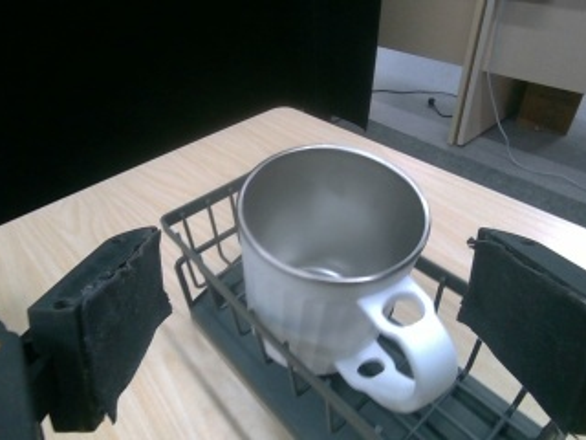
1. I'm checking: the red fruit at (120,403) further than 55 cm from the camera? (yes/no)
The camera can't see the red fruit from here.
2. Locate a mug and estimate the distance from the camera (cm).
(330,248), 24.6 cm
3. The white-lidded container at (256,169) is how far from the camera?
There isn't a white-lidded container in this view.
